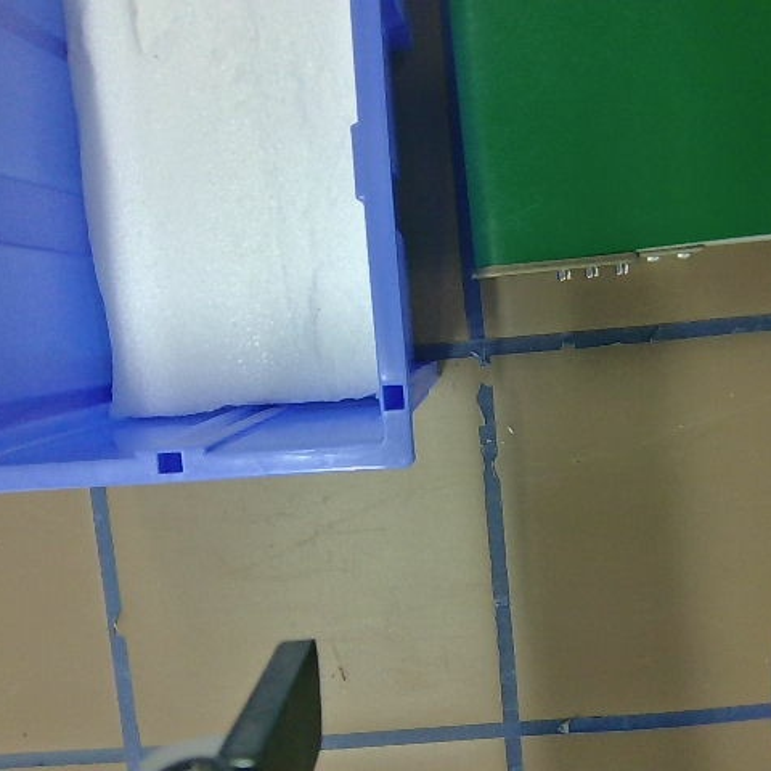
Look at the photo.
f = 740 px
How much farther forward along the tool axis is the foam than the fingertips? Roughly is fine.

26cm

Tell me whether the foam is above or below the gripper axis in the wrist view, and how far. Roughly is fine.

up: 18cm

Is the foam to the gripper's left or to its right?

left

